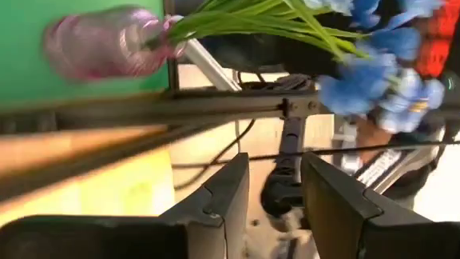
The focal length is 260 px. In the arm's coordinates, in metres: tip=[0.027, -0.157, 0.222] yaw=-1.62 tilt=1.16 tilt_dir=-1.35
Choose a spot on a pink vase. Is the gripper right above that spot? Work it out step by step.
Pink vase: pixel (105, 43)
Going straight down, the gripper lands at: (27, 134)
Error right in the picture ≈ 0.046 m
Error up in the picture ≈ 0.069 m
Picture right, in the arm's axes = (cos(yaw), sin(yaw)) = (cos(-1.62), sin(-1.62)) = (-0.049, -0.999)
Picture up, in the arm's axes = (-sin(yaw), cos(yaw)) = (0.999, -0.049)
Move = error right * picture right + error up * picture up = 0.046 * (-0.049, -0.999) + 0.069 * (0.999, -0.049) = (0.067, -0.049) m
Goal = tip + move = (0.027, -0.157) + (0.067, -0.049) = (0.094, -0.206) m
Length of the move = sqrt(0.067^2 + (-0.049)^2) = 0.083 m
Lined up (within 0.02 m)? 0.083 >= 0.02, so no
